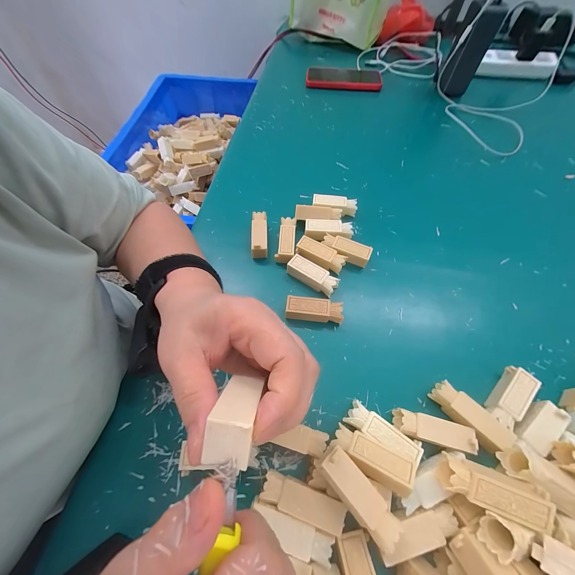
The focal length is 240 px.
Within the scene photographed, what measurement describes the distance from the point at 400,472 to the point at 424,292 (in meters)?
0.194

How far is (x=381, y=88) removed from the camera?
22.10 inches

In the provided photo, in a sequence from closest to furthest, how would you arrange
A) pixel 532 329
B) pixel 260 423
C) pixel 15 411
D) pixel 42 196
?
pixel 260 423 < pixel 15 411 < pixel 42 196 < pixel 532 329

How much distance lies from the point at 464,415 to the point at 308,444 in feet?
0.452

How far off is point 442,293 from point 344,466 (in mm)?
224

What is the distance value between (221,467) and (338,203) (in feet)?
1.053

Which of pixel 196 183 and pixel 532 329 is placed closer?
pixel 532 329

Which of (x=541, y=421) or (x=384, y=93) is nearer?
(x=541, y=421)

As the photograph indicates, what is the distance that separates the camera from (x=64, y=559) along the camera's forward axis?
6.77 inches

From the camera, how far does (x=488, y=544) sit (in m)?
0.161

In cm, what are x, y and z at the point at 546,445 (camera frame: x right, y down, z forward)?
(21.3, 13.0, 20.2)

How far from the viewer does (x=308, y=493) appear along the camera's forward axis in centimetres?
18.3

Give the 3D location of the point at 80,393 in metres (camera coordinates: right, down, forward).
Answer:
(-0.150, 0.077, 0.177)

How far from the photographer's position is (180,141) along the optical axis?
1.897ft

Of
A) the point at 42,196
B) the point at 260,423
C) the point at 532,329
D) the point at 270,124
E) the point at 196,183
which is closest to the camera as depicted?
the point at 260,423

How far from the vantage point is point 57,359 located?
0.546 feet

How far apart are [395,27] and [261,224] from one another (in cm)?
81.8

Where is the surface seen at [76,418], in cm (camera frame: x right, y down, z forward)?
(-15.0, 9.4, 17.4)

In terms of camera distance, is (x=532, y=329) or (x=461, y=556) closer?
(x=461, y=556)

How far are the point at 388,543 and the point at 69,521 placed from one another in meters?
0.232

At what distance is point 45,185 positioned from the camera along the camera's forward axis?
0.552ft

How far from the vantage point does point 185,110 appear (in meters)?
0.833

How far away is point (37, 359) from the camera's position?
15.8 centimetres
